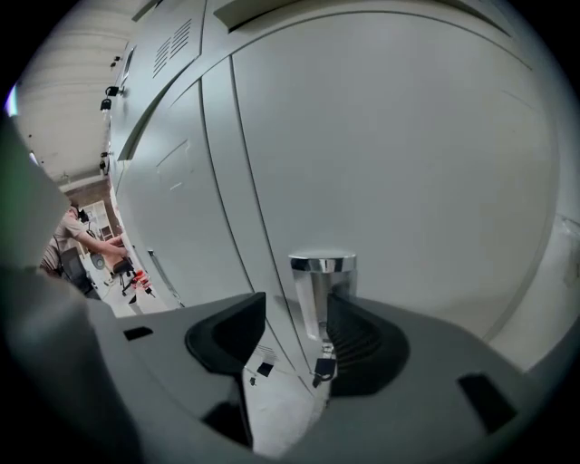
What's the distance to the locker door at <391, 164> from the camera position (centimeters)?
5.5 cm.

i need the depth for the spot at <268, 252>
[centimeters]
9.8 cm.

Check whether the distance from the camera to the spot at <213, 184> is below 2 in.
Nope.

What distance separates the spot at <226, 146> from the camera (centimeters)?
7.7 cm.

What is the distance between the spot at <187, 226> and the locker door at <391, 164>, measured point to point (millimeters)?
169 mm.

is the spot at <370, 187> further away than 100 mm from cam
Nope.

